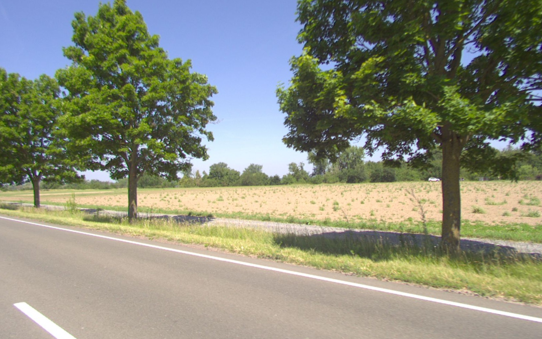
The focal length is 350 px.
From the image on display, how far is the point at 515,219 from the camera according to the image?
19765 mm

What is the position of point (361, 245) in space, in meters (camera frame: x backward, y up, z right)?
(-12.42, -2.63, 3.22)

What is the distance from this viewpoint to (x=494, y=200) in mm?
34999

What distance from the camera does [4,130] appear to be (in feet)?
79.1

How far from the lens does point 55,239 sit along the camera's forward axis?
1036 cm

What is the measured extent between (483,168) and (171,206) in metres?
33.9

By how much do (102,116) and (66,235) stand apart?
4.95 m

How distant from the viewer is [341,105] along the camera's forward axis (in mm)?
6134

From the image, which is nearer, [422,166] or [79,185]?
[422,166]

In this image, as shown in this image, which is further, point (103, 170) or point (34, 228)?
point (103, 170)

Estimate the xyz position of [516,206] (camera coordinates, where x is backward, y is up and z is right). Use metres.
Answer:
(-27.95, -2.82, 19.37)

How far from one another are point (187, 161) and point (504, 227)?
53.7ft

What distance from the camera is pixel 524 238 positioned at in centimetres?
1300

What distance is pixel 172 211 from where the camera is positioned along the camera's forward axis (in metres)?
32.3

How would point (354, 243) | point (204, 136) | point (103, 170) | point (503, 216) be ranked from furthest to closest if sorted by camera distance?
1. point (503, 216)
2. point (204, 136)
3. point (103, 170)
4. point (354, 243)

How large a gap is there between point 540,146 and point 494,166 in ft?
9.27

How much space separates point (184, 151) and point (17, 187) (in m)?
16.0

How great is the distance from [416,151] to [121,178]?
14912mm

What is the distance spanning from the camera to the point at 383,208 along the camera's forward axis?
28.6 metres

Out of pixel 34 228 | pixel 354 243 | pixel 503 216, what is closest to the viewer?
pixel 354 243

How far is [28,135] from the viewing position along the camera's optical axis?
2529 centimetres

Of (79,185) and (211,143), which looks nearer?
(211,143)

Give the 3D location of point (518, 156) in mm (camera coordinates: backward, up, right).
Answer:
(-8502, 307, 5915)
